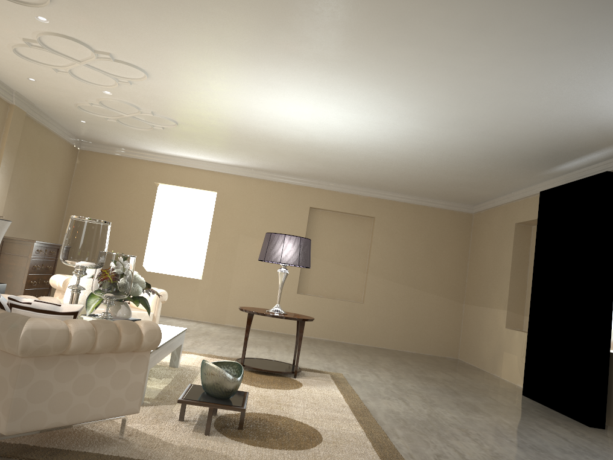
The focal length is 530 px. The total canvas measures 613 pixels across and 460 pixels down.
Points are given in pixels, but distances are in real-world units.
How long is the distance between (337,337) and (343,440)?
520 cm

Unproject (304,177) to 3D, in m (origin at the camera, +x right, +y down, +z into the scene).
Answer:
(-0.03, -0.81, 8.22)

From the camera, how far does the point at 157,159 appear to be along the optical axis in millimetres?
8110

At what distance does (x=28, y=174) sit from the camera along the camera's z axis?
6614mm

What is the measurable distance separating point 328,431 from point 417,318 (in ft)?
17.7

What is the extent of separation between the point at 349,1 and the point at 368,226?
5.70m

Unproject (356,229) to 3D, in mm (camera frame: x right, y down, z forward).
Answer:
(782, -17, 8409)

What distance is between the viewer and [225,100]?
16.3 ft

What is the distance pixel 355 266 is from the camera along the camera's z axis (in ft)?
27.4

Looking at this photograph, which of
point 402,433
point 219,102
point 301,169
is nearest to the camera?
point 402,433

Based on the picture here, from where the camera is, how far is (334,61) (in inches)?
147

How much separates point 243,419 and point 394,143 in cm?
353

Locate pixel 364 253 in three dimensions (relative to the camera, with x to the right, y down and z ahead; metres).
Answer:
(0.91, 0.36, 8.38)

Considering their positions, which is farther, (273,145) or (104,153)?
(104,153)

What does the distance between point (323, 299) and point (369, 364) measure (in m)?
2.13

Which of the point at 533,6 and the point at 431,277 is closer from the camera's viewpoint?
the point at 533,6

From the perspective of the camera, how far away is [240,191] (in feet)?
26.8

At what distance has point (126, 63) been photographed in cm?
436

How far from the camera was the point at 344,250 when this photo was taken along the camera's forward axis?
8.36 m

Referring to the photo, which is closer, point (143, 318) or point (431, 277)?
point (143, 318)

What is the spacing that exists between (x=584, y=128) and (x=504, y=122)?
0.62 m

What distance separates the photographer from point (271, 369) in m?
4.53

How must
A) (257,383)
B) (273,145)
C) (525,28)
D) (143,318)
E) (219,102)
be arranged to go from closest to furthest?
(525,28), (257,383), (143,318), (219,102), (273,145)
